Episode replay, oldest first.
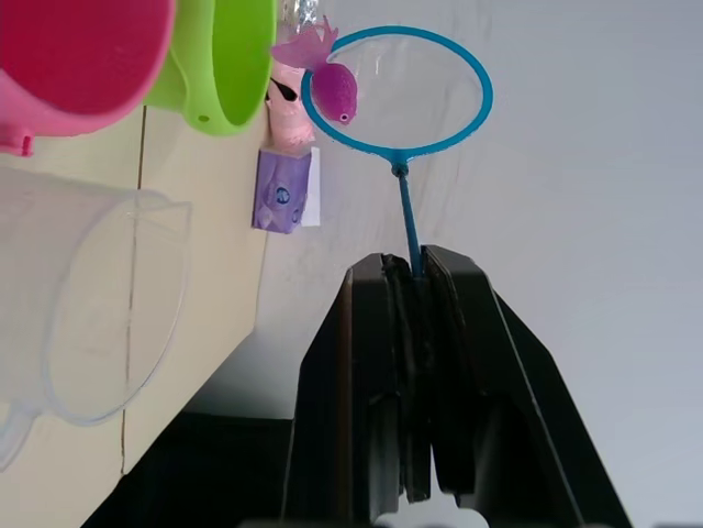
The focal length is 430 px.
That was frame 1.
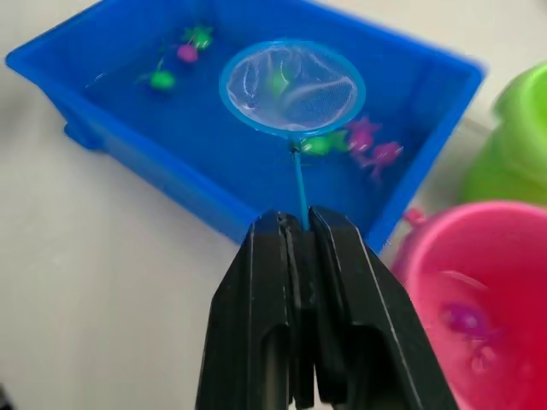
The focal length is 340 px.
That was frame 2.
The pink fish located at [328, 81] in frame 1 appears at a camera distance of one hundred sixty-four millimetres.
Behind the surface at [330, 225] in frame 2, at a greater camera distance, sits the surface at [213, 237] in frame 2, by one hundred eighty-seven millimetres.
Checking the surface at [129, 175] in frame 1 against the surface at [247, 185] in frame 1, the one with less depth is the surface at [129, 175] in frame 1.
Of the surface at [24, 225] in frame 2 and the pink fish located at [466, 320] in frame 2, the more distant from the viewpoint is the surface at [24, 225] in frame 2.
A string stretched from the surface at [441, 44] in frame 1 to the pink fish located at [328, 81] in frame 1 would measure sixty millimetres.
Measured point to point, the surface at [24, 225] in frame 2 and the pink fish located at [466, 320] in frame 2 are three hundred forty-four millimetres apart.
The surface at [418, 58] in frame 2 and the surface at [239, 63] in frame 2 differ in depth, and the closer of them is the surface at [239, 63] in frame 2.
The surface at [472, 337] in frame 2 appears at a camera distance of two hundred ten millimetres.
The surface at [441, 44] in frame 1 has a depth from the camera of one hundred eighty-nine millimetres.
